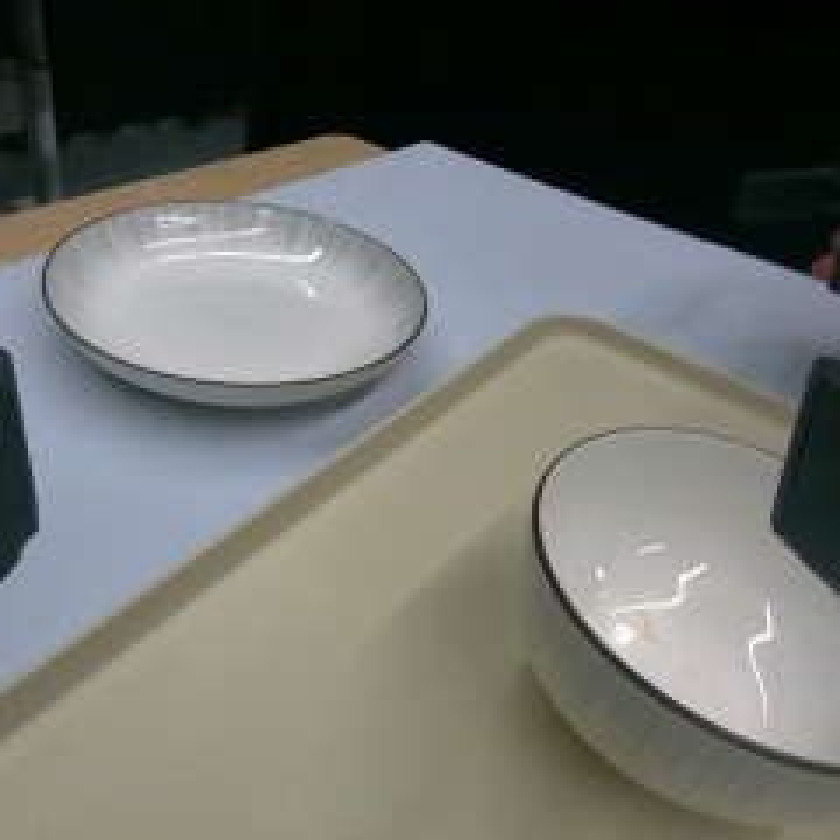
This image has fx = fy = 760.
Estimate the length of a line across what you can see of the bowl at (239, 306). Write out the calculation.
Actual span ≈ 17.6 cm
Edge pixels: (47, 302), (425, 302)
Apparent span = 425 - 47 = 378 px
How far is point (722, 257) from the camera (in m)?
0.547
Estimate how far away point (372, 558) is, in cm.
27.3
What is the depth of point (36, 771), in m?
0.197
